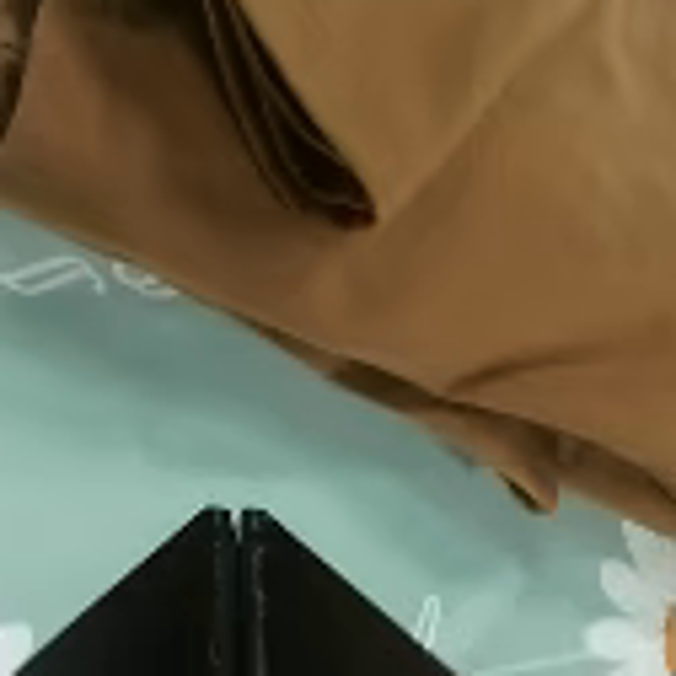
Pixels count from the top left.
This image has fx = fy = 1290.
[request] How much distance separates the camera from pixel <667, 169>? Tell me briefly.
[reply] 440mm from the camera.
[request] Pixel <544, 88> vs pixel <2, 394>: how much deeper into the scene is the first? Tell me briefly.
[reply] By about 109mm.
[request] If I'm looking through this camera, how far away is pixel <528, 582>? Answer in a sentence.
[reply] The camera is 407mm from pixel <528, 582>.
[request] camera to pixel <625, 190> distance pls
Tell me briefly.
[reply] Depth: 424mm.
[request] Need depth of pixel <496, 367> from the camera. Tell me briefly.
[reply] 382mm from the camera.
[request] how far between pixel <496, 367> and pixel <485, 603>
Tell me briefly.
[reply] Somewhere around 74mm.
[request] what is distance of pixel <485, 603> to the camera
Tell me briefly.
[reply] Looks like 396mm.
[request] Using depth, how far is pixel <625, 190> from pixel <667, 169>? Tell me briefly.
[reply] Roughly 25mm.
